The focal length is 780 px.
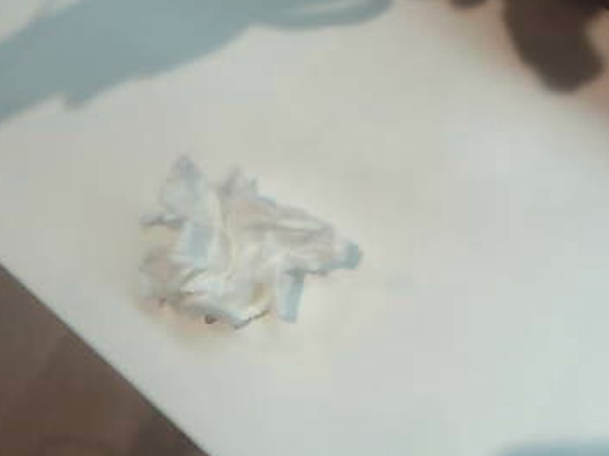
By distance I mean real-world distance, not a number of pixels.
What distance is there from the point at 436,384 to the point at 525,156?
76 millimetres

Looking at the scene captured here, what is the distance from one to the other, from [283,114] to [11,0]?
189 millimetres

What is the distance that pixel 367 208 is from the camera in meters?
0.257

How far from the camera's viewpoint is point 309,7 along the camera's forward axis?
1.015ft

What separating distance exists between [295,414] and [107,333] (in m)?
0.084

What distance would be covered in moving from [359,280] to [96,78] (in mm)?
168

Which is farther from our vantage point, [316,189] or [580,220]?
[316,189]

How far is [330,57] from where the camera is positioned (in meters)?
0.293

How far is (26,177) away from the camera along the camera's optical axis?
33.9 cm

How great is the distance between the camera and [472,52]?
265 mm

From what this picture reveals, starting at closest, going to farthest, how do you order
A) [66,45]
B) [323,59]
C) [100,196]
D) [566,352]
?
[566,352] → [323,59] → [100,196] → [66,45]

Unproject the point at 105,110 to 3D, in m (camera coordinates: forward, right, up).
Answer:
(0.336, -0.082, 0.049)

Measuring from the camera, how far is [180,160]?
0.949ft

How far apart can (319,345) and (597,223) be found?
0.091m

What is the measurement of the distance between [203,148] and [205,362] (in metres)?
0.086

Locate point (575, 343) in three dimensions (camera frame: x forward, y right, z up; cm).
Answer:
(20.7, 7.4, -3.2)

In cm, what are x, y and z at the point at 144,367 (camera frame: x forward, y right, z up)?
(26.9, -5.4, -4.7)

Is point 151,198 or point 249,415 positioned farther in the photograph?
point 151,198

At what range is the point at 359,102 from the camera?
278 millimetres

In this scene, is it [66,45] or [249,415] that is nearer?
[249,415]

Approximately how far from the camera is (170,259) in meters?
0.283

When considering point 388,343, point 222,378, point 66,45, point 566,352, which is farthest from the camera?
point 66,45

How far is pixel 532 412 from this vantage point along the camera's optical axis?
204 mm
